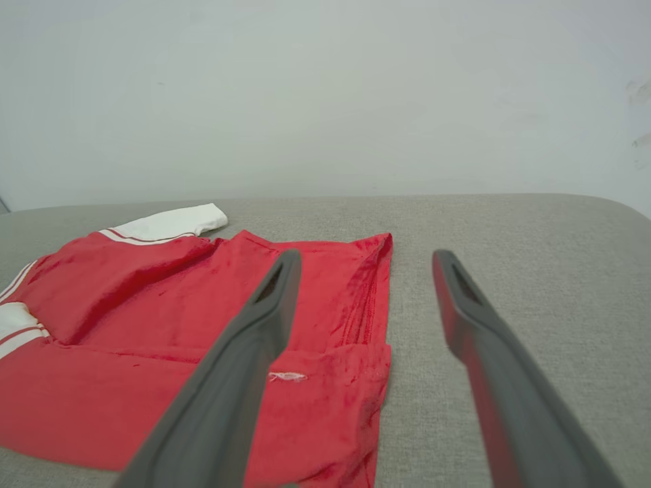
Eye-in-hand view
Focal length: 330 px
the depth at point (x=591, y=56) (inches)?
18.3
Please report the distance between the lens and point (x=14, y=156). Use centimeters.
80.0
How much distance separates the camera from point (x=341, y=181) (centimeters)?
66.3
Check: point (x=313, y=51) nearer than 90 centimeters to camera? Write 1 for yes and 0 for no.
1
